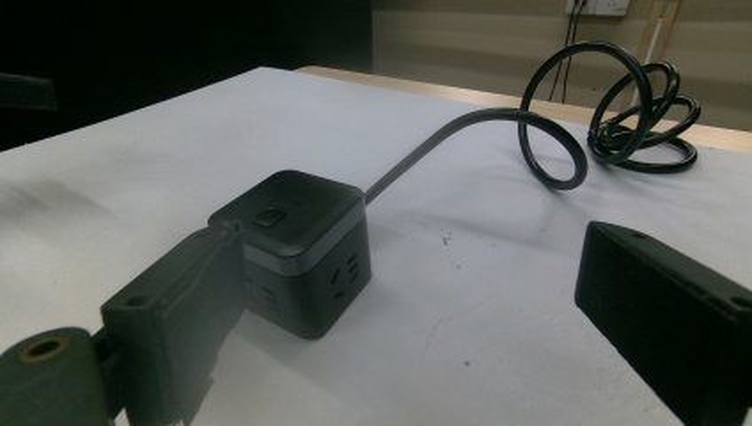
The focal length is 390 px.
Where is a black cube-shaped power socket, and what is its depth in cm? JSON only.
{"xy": [298, 212], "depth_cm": 18.2}
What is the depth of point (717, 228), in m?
0.24
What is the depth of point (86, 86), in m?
0.71
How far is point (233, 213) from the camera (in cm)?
18.6
